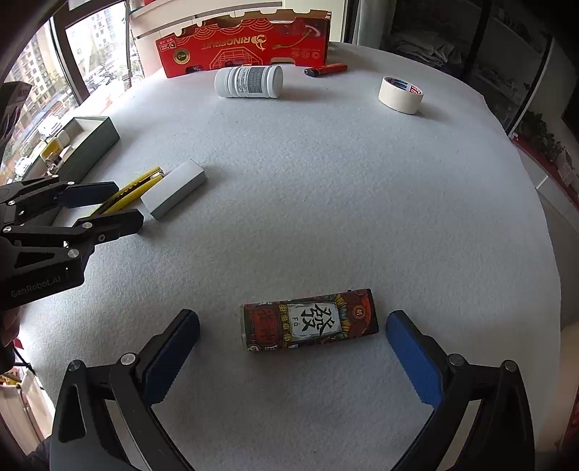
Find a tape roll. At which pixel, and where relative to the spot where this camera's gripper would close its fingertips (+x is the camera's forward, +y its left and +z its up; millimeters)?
(400, 94), offset (56, -120, 207)

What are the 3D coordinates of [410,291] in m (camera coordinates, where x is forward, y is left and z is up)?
(0.118, -0.070, -0.026)

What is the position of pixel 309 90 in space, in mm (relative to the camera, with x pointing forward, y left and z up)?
(217, -21, 186)

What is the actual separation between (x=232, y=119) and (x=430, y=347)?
23.6cm

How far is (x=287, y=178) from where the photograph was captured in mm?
153

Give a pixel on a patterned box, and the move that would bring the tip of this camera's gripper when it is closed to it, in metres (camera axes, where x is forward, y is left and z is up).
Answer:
(309, 324), offset (-0.027, -0.007, 0.000)

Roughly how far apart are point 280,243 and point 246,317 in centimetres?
4.9

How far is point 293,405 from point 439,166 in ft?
0.72

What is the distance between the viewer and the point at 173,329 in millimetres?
84

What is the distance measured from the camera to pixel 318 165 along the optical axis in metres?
0.16

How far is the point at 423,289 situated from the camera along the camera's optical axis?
11.8 centimetres

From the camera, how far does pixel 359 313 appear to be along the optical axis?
0.342 feet

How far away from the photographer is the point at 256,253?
0.13 metres

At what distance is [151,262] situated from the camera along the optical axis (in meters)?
0.12

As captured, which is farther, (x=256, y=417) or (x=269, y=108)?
(x=269, y=108)

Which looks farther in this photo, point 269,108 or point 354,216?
point 269,108

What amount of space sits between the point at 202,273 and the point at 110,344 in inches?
3.36

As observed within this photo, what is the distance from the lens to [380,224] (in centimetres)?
13.7

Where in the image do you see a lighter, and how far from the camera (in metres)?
(325, 70), 0.239 metres

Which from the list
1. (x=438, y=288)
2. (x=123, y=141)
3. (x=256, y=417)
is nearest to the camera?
(x=256, y=417)
